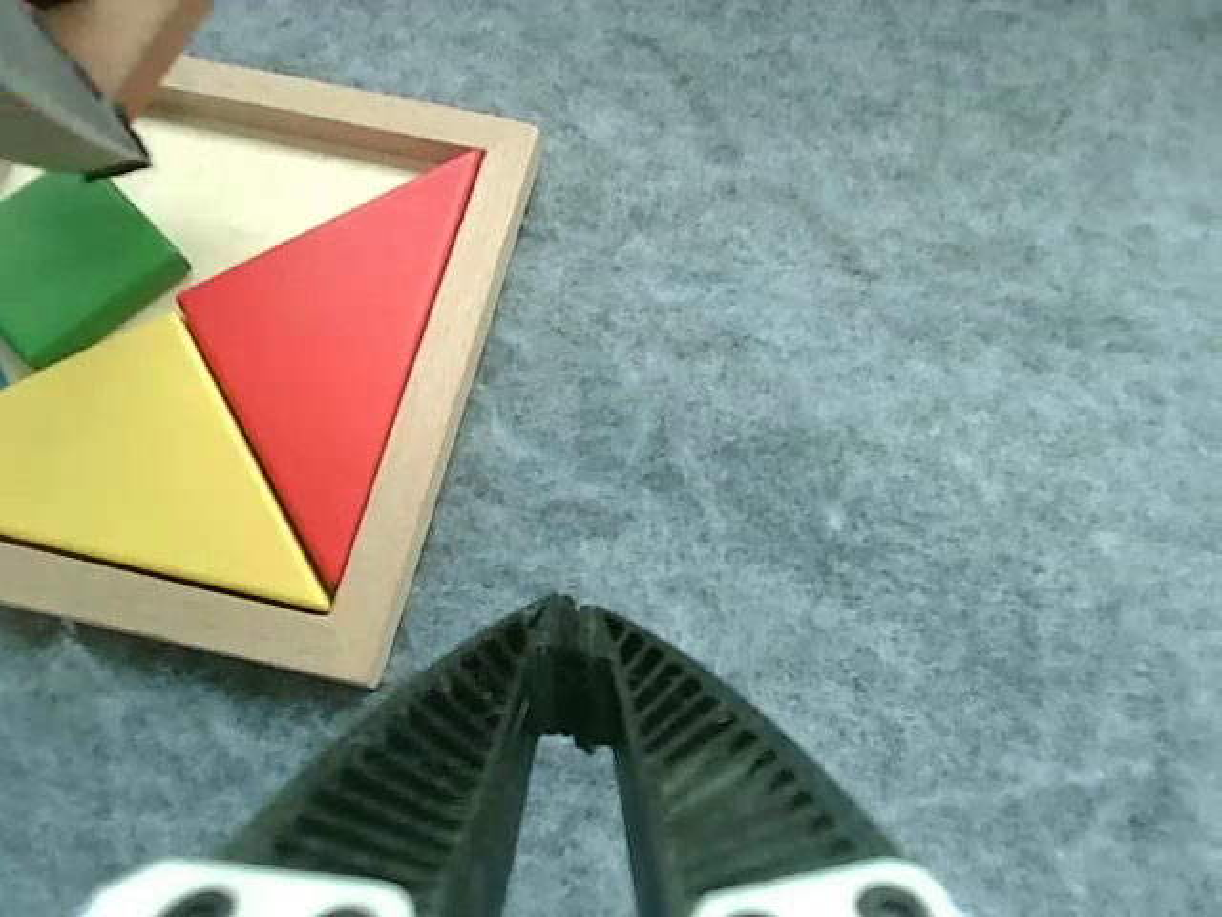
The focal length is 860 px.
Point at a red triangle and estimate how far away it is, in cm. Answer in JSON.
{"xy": [308, 333], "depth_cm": 16.5}
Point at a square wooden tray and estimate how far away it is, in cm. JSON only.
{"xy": [243, 134], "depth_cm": 18.9}
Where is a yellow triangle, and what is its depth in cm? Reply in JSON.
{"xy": [128, 469], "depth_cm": 15.4}
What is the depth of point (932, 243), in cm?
18.9
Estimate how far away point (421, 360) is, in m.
0.17
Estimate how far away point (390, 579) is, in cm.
15.0
